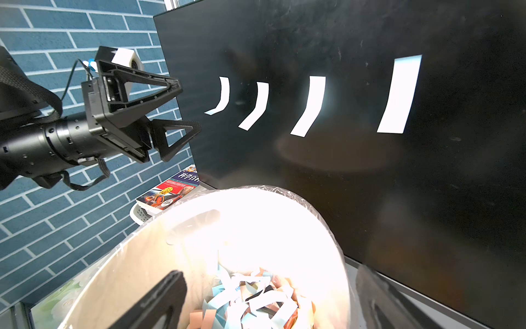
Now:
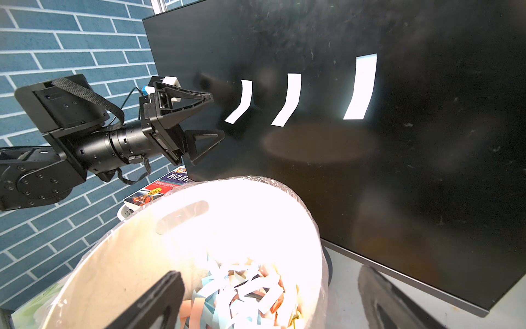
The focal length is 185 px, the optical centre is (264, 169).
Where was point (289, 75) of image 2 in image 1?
[312, 77]
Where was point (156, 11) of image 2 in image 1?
[168, 7]
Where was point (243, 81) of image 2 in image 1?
[259, 83]
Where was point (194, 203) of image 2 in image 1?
[205, 212]
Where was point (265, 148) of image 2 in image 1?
[279, 152]
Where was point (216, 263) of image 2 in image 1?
[227, 273]
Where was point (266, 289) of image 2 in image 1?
[280, 304]
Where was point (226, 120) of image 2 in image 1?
[240, 126]
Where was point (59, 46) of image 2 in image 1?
[73, 45]
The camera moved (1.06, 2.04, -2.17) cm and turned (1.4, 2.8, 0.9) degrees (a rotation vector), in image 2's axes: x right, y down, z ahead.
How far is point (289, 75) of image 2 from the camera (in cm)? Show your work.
Match in image 1: (312, 77)
Lens distortion: small, but non-square pixels can throw off triangulation
Estimated depth ≈ 24.9 cm
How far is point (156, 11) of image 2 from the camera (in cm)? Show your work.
Match in image 1: (168, 7)
Lens distortion: small, but non-square pixels can throw off triangulation
Estimated depth ≈ 66.8 cm
